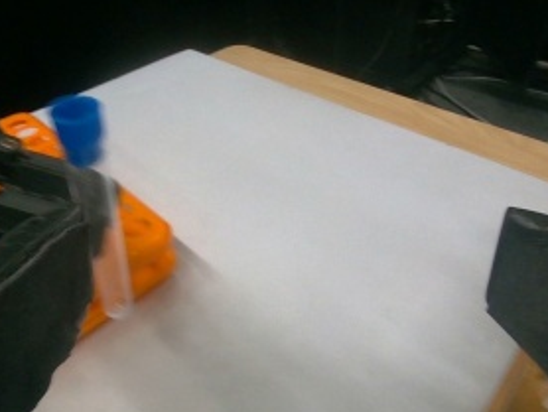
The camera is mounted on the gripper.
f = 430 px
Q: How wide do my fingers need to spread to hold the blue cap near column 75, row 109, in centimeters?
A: Something like 1.3 cm.
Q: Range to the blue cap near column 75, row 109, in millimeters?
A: About 134 mm from the camera.
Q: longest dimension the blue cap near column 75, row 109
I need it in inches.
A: About 0.9 in.
